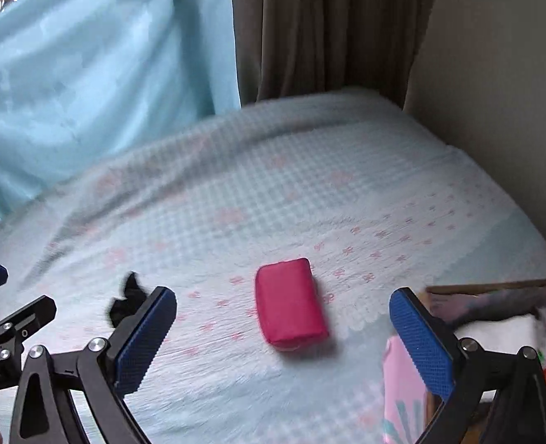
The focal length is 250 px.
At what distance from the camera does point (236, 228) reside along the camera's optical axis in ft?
1.202

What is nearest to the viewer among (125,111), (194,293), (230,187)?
(194,293)

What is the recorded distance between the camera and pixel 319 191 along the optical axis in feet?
1.313

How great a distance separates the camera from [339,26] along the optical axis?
52.7 centimetres

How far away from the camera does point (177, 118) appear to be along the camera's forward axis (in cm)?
73.1

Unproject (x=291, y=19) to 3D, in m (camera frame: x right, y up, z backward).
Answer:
(0.040, 0.476, -0.457)

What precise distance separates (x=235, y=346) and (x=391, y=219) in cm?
28.0

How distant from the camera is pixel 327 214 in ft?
1.211

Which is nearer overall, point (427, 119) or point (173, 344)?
point (173, 344)

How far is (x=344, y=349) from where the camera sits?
0.249m

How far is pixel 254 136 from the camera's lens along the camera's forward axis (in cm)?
46.7

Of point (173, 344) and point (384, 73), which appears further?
point (384, 73)

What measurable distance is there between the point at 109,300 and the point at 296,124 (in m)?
0.465

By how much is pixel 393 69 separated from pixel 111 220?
0.852m

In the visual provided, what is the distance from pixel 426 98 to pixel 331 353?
75.8 centimetres

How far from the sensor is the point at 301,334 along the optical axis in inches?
9.15

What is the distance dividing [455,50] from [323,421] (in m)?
0.833

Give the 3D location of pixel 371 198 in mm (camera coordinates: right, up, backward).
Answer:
(156, 38, -383)

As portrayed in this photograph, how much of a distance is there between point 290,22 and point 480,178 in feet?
1.831

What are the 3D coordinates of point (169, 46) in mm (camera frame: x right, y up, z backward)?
(-303, 503, -558)

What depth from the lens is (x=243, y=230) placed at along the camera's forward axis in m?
0.365

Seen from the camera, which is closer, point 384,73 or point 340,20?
point 340,20

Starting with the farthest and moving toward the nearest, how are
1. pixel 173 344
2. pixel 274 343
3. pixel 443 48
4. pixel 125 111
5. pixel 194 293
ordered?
pixel 125 111 > pixel 443 48 > pixel 194 293 > pixel 173 344 > pixel 274 343
